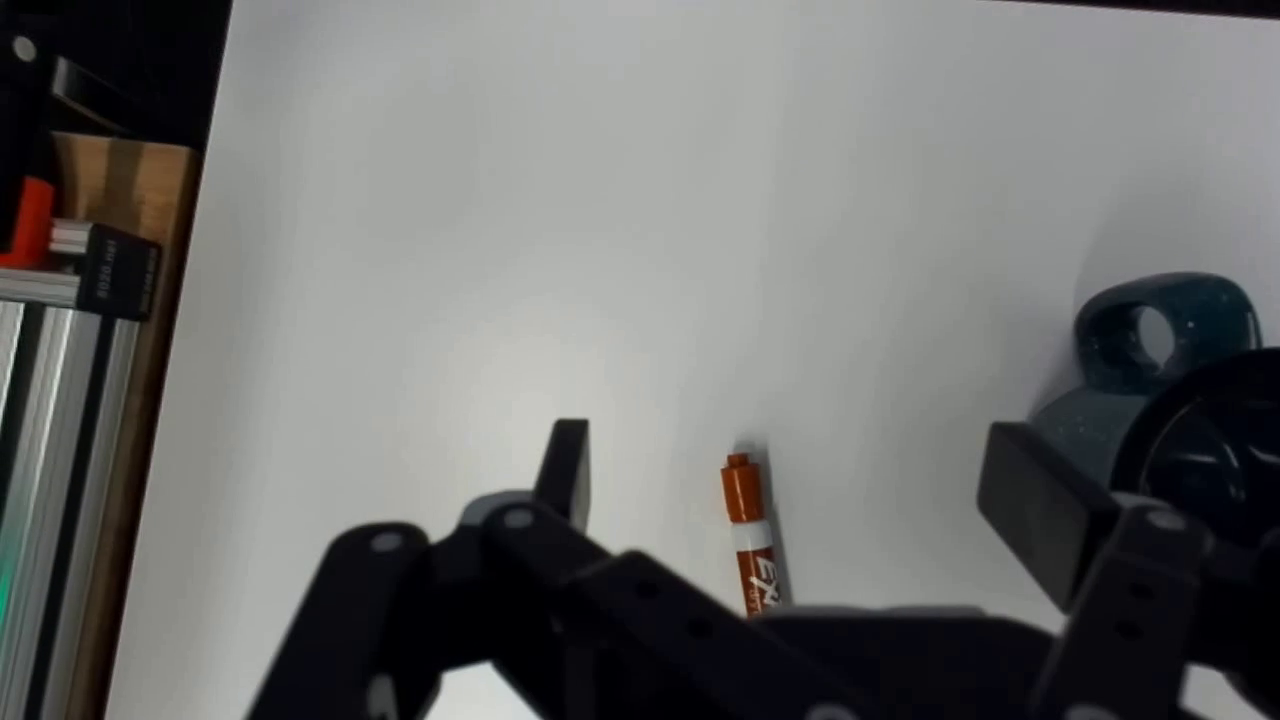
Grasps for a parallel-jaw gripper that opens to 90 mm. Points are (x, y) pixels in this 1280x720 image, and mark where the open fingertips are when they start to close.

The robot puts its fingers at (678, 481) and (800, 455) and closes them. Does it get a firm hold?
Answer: Yes

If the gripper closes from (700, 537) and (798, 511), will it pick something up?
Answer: Yes

